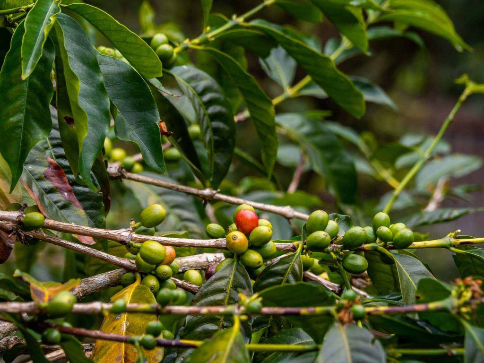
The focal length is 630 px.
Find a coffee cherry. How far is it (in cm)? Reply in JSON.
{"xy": [61, 304], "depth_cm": 29.8}
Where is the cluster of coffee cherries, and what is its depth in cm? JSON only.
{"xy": [353, 241], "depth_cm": 35.8}
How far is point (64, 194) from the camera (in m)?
0.385
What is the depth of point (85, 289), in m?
0.370
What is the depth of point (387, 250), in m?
0.367
